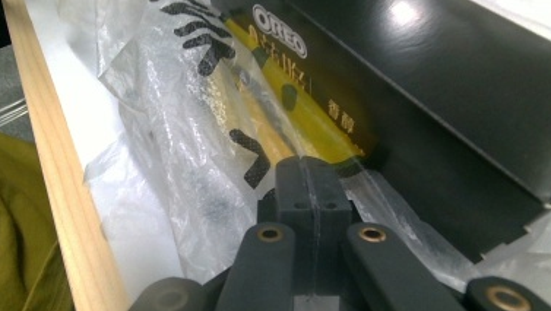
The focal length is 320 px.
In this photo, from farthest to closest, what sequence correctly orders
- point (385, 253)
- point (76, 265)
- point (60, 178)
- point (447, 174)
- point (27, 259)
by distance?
point (27, 259)
point (60, 178)
point (76, 265)
point (447, 174)
point (385, 253)

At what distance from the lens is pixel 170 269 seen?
114 millimetres

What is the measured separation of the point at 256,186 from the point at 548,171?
90 mm

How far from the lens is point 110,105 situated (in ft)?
0.606

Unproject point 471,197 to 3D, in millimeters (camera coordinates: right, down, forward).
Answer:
(57, 12, 92)

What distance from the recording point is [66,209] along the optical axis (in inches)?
6.06

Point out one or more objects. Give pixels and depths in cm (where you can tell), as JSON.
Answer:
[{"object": "printed film", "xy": [183, 120]}, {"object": "black Oreo box", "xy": [437, 76], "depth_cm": 9.4}]

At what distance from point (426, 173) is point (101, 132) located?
163 millimetres

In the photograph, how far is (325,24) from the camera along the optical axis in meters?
0.112

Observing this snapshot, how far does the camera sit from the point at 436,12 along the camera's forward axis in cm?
10.8

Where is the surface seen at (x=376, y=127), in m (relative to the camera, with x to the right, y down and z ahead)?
(0.036, -0.010, 0.114)

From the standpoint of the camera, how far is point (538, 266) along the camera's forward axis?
0.322 feet

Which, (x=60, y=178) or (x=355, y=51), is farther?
(x=60, y=178)

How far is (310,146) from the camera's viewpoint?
13.5 centimetres

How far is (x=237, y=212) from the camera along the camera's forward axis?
0.120 metres

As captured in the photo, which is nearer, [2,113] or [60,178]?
[60,178]

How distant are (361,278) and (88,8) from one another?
10.66 inches

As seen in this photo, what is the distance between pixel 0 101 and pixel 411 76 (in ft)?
5.129
